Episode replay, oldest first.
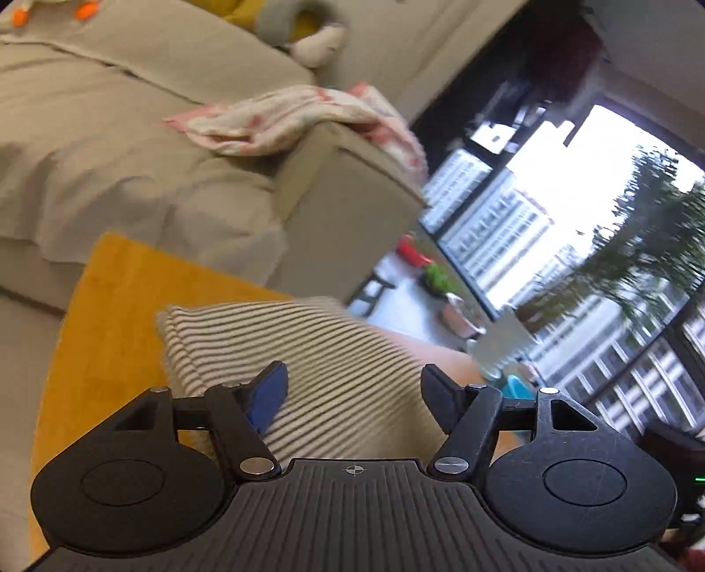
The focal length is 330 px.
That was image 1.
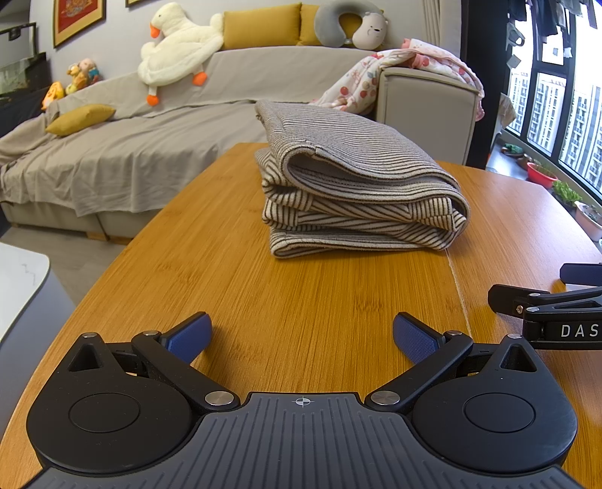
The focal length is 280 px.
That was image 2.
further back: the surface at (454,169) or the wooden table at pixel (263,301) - The surface at (454,169).
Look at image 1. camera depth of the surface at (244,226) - 53 centimetres.
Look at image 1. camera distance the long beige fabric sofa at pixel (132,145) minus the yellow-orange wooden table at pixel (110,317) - 27 centimetres.
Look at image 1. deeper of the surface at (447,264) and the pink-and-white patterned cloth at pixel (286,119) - The surface at (447,264).
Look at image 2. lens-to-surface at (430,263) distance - 20 centimetres.
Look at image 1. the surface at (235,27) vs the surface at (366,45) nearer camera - The surface at (235,27).
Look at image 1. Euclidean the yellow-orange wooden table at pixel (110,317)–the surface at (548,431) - 23 centimetres.
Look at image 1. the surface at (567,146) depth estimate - 171 centimetres.
